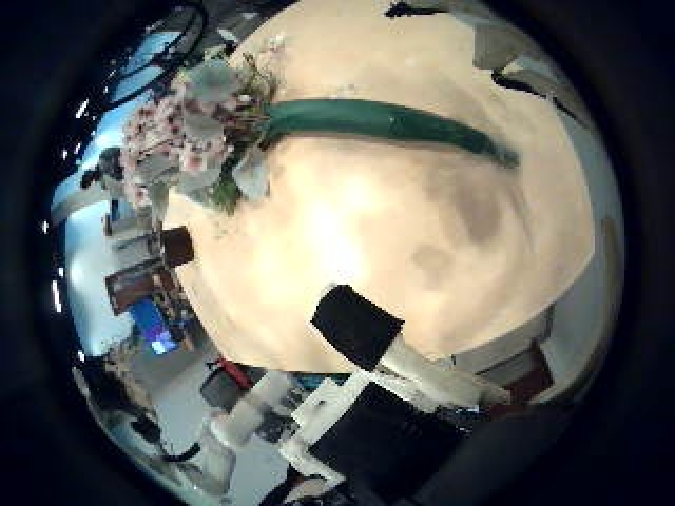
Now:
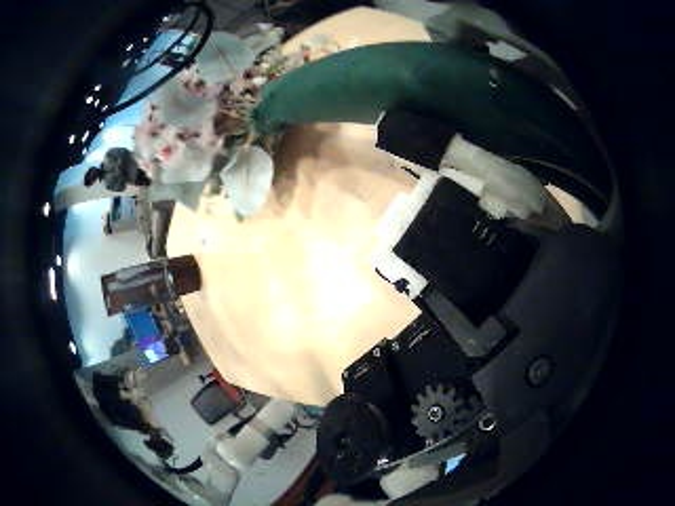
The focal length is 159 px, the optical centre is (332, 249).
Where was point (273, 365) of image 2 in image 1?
[258, 326]
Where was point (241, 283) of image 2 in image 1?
[223, 238]
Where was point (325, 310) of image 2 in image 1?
[298, 246]
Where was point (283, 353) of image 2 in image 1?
[265, 308]
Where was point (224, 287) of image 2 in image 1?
[210, 248]
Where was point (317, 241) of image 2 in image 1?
[285, 171]
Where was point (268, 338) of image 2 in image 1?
[251, 293]
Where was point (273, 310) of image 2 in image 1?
[251, 259]
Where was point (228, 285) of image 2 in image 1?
[214, 244]
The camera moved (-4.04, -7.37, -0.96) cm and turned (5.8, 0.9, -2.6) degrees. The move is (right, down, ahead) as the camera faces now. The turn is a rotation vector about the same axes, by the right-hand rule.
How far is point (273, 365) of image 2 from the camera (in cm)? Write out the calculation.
Match in image 1: (258, 326)
Lens distortion: too large to triangulate
Depth: about 30.2 cm
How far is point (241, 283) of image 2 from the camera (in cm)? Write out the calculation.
Match in image 1: (223, 238)
Lens distortion: too large to triangulate
Depth: about 29.2 cm
